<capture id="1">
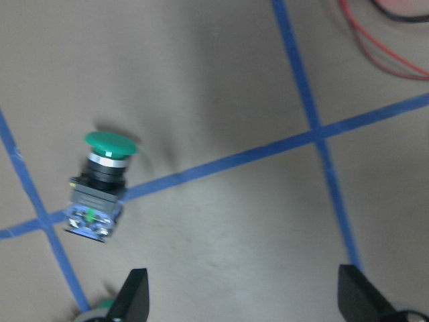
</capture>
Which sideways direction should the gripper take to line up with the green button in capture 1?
left
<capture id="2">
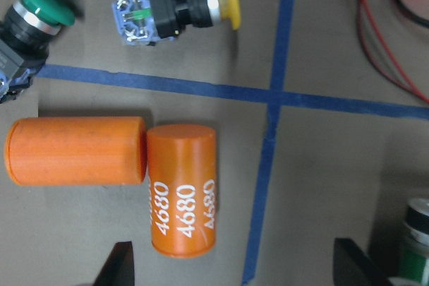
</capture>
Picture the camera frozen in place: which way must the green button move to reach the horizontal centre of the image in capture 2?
right
